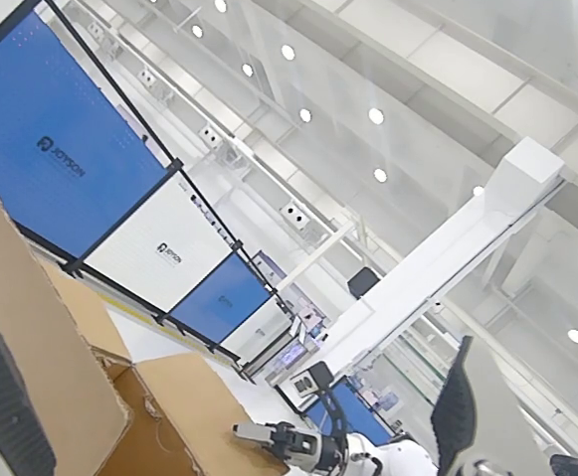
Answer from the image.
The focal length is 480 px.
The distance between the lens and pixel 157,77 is 293.4 in.
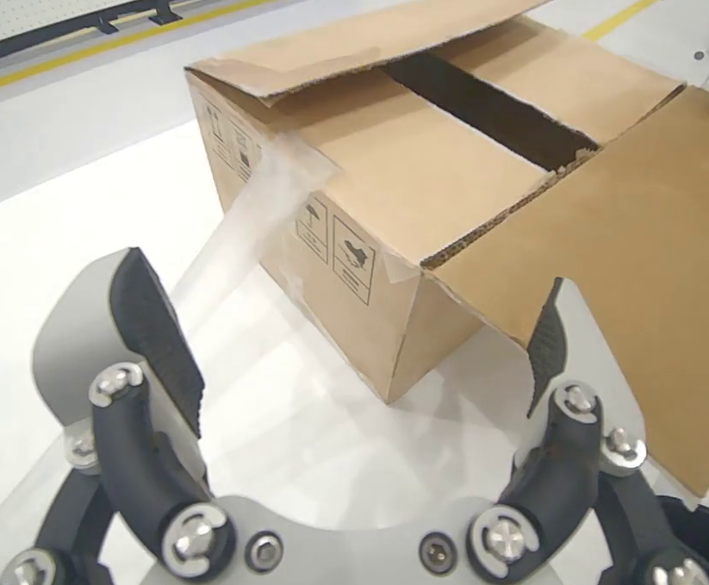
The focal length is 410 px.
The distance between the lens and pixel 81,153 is 57.0 in.
